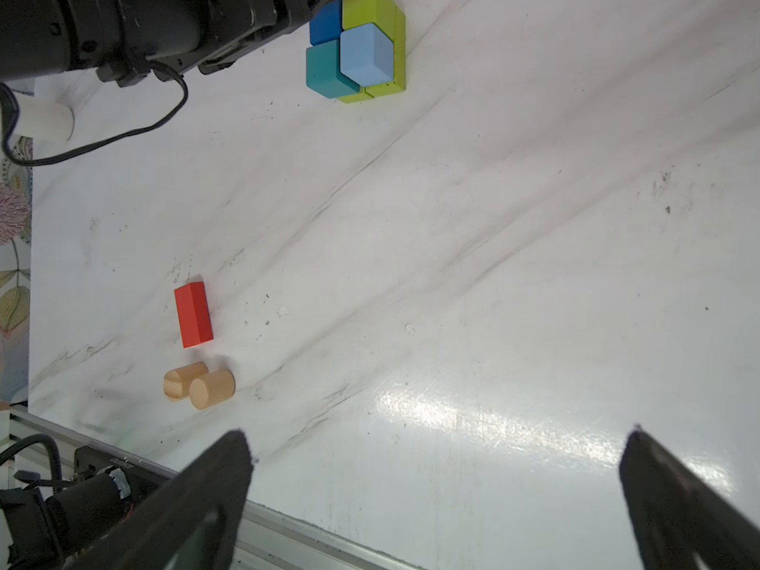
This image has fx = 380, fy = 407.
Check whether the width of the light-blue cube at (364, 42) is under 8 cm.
Yep.
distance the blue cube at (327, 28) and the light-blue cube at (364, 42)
Approx. 3.9 cm.
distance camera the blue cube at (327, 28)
Approx. 29.4 cm.
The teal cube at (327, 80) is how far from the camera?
Approx. 29.4 cm.
